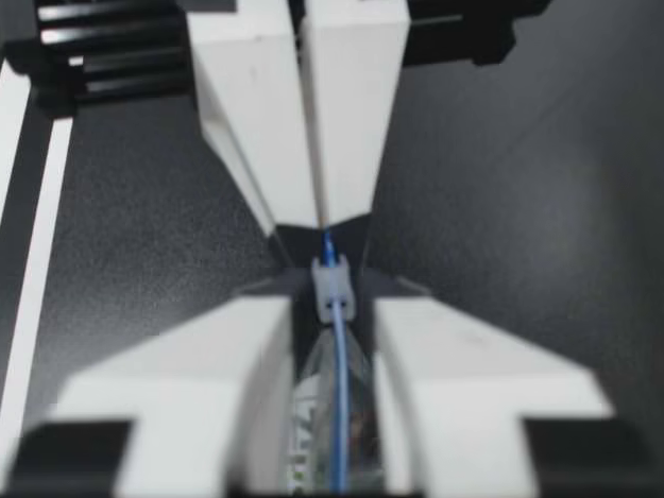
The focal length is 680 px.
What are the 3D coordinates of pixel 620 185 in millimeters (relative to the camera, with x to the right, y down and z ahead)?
(151, -33, 355)

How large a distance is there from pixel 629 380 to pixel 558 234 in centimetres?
8.0

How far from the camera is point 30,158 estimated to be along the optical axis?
1.196ft

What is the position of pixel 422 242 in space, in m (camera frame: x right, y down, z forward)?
(0.045, -0.003, 0.338)

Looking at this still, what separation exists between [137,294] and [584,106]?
26.3 centimetres

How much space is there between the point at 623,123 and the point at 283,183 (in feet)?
0.913

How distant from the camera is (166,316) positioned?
318mm

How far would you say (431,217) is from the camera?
34.5cm

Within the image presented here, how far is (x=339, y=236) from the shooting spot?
17.0 centimetres

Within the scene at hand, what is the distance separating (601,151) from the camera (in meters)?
0.366

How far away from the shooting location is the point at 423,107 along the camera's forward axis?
380 millimetres

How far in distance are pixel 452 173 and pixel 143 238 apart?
0.533 feet

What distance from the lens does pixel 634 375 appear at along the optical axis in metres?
0.299

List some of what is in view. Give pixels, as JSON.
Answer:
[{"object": "cloudy plastic slider", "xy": [332, 284]}]

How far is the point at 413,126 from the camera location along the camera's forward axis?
37.4 centimetres
